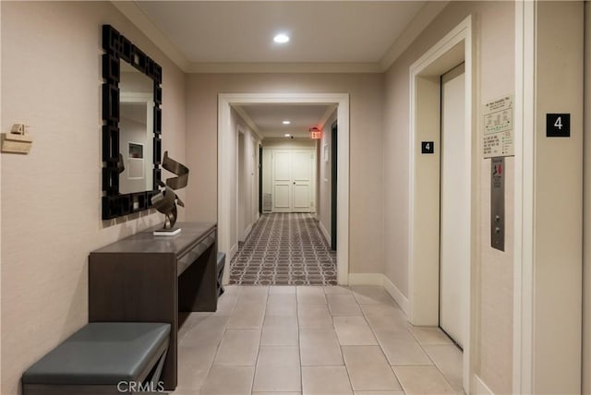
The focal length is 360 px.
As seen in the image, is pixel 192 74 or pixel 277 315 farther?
pixel 192 74

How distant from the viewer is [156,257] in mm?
2031

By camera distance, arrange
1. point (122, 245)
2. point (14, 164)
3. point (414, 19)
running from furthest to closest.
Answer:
point (414, 19), point (122, 245), point (14, 164)

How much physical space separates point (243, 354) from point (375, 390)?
36.5 inches

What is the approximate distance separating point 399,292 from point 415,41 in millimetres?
2265

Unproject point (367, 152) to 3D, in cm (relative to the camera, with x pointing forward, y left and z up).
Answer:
(409, -81, 51)

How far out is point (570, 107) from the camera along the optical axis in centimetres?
151

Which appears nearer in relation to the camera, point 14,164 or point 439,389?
point 14,164

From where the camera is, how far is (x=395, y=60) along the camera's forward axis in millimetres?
3604

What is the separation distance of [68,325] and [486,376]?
7.22 ft

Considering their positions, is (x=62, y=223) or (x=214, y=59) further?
(x=214, y=59)

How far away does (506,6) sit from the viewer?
1720mm

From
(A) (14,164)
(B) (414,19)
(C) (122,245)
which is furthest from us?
(B) (414,19)

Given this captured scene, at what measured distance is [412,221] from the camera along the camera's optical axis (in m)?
3.04

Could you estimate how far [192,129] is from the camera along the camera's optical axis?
4.07 m

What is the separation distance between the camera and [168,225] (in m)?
2.66

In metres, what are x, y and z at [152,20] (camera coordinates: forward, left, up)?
(2.89, 1.14, 1.41)

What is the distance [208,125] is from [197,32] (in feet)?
3.71

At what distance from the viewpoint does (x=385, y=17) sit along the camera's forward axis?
284cm

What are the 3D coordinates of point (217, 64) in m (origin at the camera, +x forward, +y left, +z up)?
(3.98, 0.86, 1.47)

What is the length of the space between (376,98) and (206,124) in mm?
1931

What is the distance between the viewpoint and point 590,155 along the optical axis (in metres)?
1.50

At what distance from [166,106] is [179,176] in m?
1.03
